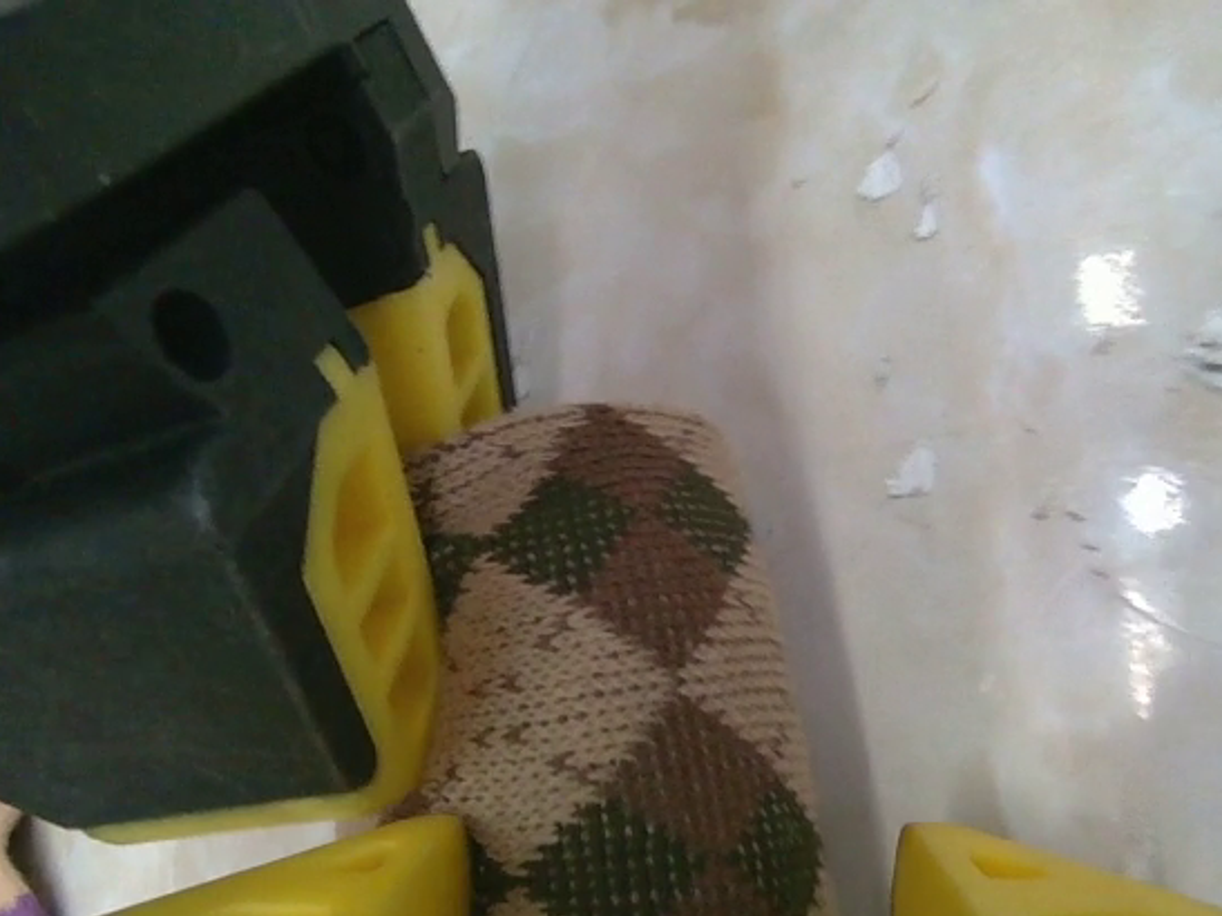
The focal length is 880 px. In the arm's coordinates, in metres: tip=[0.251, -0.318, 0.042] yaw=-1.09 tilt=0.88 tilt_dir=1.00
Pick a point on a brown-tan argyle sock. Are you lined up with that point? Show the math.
Brown-tan argyle sock: at (626, 762)
Spot straight below the gripper: (683, 864)
Error right in the picture ≈ 0.000 m
Error up in the picture ≈ 0.009 m
Picture right, in the arm's axes = (cos(yaw), sin(yaw)) = (cos(-1.09), sin(-1.09)) = (0.462, -0.887)
Picture up, in the arm's axes = (-sin(yaw), cos(yaw)) = (0.887, 0.462)
Move = error right × picture right + error up × picture up = 0.000 × (0.462, -0.887) + 0.009 × (0.887, 0.462) = (0.008, 0.004) m
New position = tip + move = (0.251, -0.318) + (0.008, 0.004) = (0.259, -0.314) m
Distance to move = √(0.008² + 0.004²) = 0.009 m
Lined up (within 0.02 m)? 0.009 < 0.02, so yes
